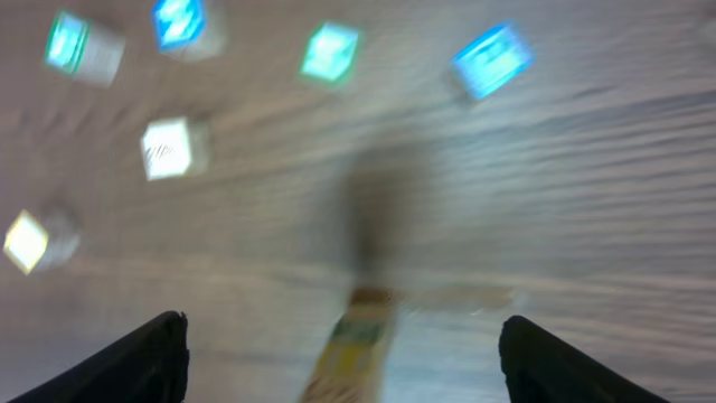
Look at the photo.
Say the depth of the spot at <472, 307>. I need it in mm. 249 millimetres.
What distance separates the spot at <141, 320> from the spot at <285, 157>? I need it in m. 0.185 metres.
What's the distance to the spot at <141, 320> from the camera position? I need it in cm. 29.7 centimetres.
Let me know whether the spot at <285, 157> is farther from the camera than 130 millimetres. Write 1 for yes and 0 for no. 1
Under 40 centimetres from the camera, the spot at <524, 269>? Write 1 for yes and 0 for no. 1
